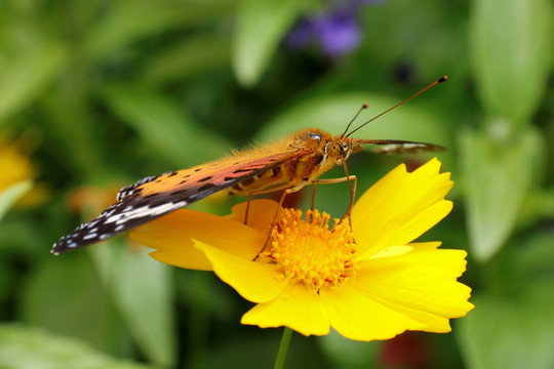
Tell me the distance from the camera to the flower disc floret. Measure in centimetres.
~14.1 cm
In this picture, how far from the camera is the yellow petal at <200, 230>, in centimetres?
~13.7 cm
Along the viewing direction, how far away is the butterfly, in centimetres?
~12.9 cm
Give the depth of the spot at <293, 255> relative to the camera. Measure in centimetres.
~13.9 cm
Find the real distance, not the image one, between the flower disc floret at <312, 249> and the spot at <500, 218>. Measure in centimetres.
~6.7 cm
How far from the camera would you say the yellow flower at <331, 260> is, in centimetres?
~13.8 cm
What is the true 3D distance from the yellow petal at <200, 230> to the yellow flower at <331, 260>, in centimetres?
~1.8 cm
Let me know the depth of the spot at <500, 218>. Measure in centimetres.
~19.7 cm
